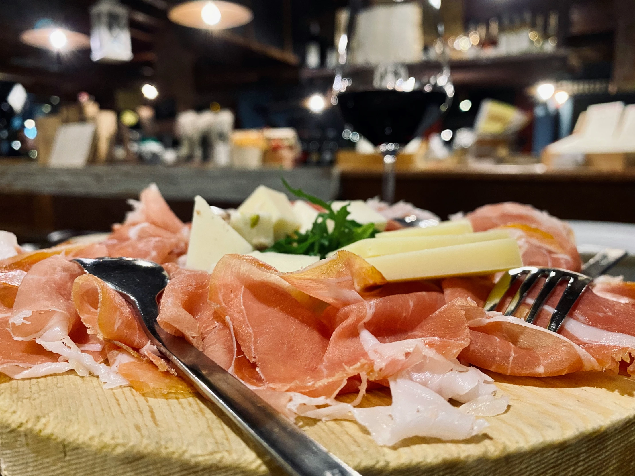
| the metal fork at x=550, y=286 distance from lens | 21 cm |
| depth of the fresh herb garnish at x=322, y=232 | 25 cm |
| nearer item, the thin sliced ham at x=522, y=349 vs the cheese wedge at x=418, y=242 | the thin sliced ham |
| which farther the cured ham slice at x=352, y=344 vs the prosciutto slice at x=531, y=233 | the prosciutto slice |
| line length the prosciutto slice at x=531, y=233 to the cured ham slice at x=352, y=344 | 11 cm |
